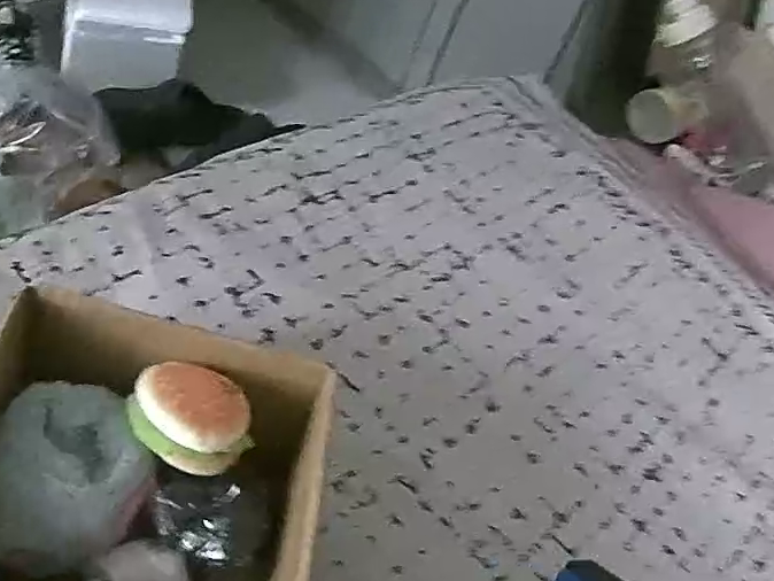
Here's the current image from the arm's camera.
In a NumPy image array indexed as img[row, col] with row 0 at the top, is the row index of the crinkled dark silvery packet at [213, 524] larger than that of the squishy hamburger? -> yes
If the image is covered over from the bottom upward, is the crinkled dark silvery packet at [213, 524] hidden before the squishy hamburger? -> yes
Someone directly in front of the camera, looking back at it, wants to face the crinkled dark silvery packet at [213, 524]. Should they turn right or left? -> right
If the robot kept only the left half of the image, would the crinkled dark silvery packet at [213, 524] still be visible? -> yes
